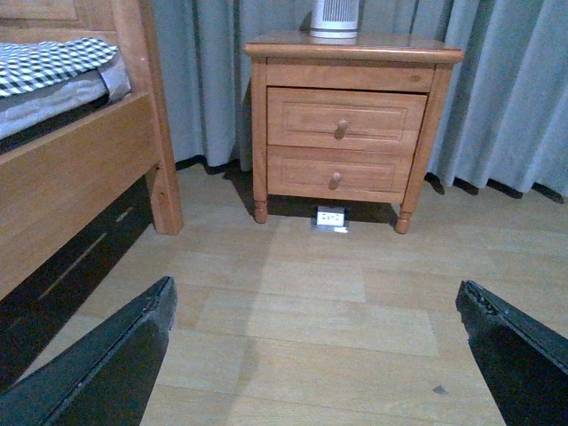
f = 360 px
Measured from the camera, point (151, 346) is 86mm away.
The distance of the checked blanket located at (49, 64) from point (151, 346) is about 650mm.
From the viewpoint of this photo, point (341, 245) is 986mm away.
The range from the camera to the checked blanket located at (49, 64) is 562mm.
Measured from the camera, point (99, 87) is 649mm away.
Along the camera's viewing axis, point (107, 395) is 70mm out.
